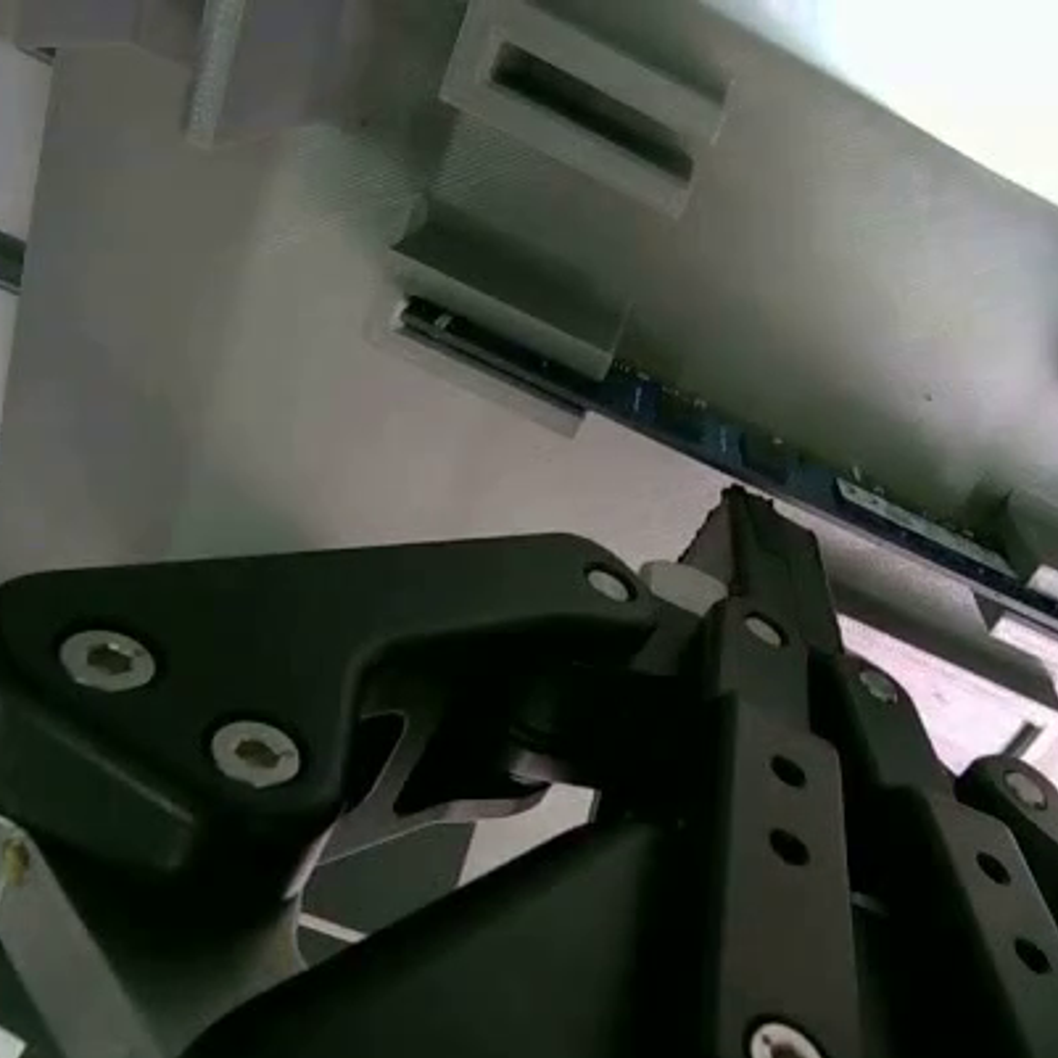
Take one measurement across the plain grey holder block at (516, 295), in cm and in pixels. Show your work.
Physical span: about 3.4 cm
Opposite edges: (401, 240), (615, 343)
Apparent span = sqrt((615 - 401)^2 + (343 - 240)^2) = 237 px
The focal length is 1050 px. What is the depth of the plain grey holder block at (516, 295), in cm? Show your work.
Distance from the camera = focal length * physical span / apparent span = 1050 * 3.4 / 237 = 15.1 cm
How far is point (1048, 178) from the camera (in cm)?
16.3
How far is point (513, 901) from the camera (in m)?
0.077
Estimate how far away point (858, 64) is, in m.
0.155
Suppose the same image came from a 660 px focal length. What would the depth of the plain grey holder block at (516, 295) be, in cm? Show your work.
Distance from the camera = focal length * physical span / apparent span = 660 * 3.4 / 237 = 9.5 cm
